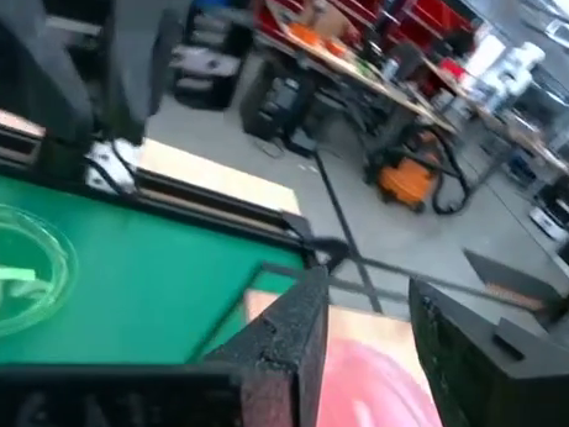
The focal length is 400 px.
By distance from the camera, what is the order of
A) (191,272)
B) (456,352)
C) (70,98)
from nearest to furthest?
(456,352)
(70,98)
(191,272)

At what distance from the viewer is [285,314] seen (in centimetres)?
7.7

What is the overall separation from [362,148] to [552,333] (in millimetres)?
2089

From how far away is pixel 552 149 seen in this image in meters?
4.545

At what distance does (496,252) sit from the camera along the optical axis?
11.438 feet

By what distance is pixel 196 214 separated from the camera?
1.875ft

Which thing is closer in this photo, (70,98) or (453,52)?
(70,98)

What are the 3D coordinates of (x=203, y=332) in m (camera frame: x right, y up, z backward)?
(-0.089, -0.132, -0.453)

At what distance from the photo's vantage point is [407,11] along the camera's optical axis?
11.232 ft

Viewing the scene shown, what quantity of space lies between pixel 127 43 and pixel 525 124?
3.797 metres

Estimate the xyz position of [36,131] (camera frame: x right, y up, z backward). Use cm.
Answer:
(-30.9, 10.3, -52.8)

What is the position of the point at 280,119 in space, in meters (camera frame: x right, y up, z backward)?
(-0.018, 0.626, -2.659)

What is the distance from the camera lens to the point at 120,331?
40.7cm

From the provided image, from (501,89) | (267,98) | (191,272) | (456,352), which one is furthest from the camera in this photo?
(501,89)

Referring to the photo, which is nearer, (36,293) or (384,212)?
(36,293)

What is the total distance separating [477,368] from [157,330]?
1.345ft

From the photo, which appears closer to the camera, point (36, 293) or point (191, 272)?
point (36, 293)

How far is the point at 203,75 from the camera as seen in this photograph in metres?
0.219

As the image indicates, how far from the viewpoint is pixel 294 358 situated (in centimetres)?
6.1

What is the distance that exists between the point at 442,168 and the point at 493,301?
104.6cm

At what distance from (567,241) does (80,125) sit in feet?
16.138

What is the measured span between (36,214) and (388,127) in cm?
321.1

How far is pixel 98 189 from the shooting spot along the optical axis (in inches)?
20.06
